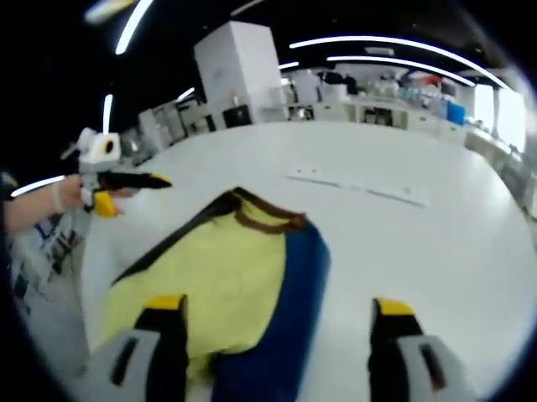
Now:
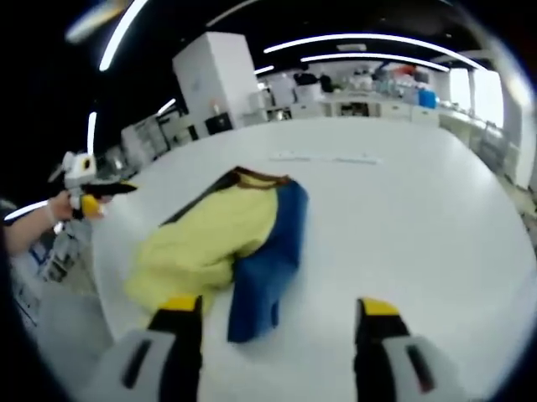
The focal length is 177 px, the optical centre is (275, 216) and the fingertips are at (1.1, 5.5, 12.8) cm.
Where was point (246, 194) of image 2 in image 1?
[245, 235]
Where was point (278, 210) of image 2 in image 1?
[286, 268]
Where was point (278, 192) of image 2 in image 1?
[287, 240]
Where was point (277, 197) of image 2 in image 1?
[286, 247]
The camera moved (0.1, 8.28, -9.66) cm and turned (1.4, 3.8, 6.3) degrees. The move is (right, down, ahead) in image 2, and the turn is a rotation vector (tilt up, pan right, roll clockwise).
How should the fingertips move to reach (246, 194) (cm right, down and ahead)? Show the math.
In image 1: (245, 235)
Lens distortion: small
With the camera's turn undone = (245, 235) rotated by (-1.4, -3.8, -6.3) degrees = (235, 244)
Shift in y = 244 - 194 = 50 px
Pixels from centre = 244 - 216 = 28 px
Depth = (focal length * move down - pixels from centre * move ahead) / shift = (177 * 8.28 - 28 * (-9.66)) / 50 = (1465.56 - (-270.48)) / 50 = 1736.04 / 50 = 34.7 cm
Right of the camera = (x - centre x) * depth / focal length = (246 - 275) * 34.7 / 177 = -5.7 cm
Down from the camera = (y - centre y) * depth / focal length = (194 - 216) * 34.7 / 177 = -4.3 cm
From the fingertips = (right, down, depth) - fingertips = (-5.7, -4.3, 34.7) - (1.1, 5.5, 12.8) = (-6.8, -9.8, 21.9) cm
Between the fingers? no
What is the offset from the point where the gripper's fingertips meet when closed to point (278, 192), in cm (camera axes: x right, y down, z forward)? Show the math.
In image 1: (287, 240)
Lens distortion: small
With the camera's turn undone = (287, 240) rotated by (-1.4, -3.8, -6.3) degrees = (278, 244)
Shift in y = 244 - 192 = 52 px
Pixels from centre = 244 - 216 = 28 px
Depth = (focal length * move down - pixels from centre * move ahead) / shift = (177 * 8.28 - 28 * (-9.66)) / 52 = (1465.56 - (-270.48)) / 52 = 1736.04 / 52 = 33.4 cm
Right of the camera = (x - centre x) * depth / focal length = (278 - 275) * 33.4 / 177 = 0.6 cm
Down from the camera = (y - centre y) * depth / focal length = (192 - 216) * 33.4 / 177 = -4.5 cm
From the fingertips = (right, down, depth) - fingertips = (0.6, -4.5, 33.4) - (1.1, 5.5, 12.8) = (-0.5, -10.0, 20.6) cm
Between the fingers? no
